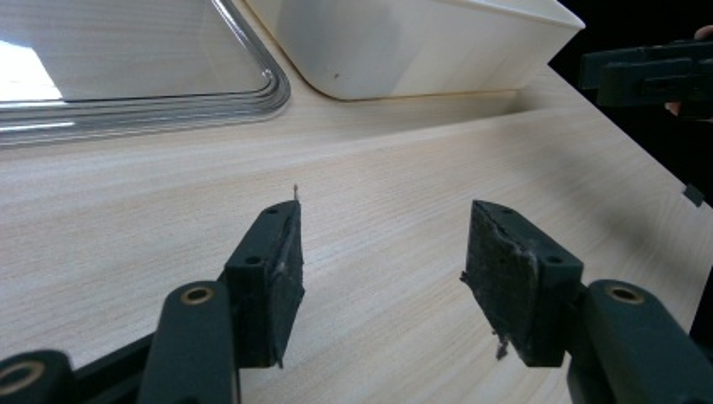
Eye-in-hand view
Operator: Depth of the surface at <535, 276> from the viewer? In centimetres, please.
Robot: The camera is separated from the surface at <535, 276> by 7.1 centimetres.
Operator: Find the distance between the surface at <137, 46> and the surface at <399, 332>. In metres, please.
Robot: From the surface at <137, 46> to the surface at <399, 332> it is 0.187 metres.
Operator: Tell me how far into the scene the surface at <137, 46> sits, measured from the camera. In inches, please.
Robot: From the viewpoint of this photo, the surface at <137, 46> is 7.2 inches away.
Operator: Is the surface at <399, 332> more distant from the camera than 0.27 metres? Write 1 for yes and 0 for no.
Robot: 0
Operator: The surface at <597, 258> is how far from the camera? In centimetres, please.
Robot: The z-distance from the camera to the surface at <597, 258> is 24.9 centimetres.
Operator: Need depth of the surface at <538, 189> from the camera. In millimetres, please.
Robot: The distance between the lens and the surface at <538, 189> is 275 millimetres.
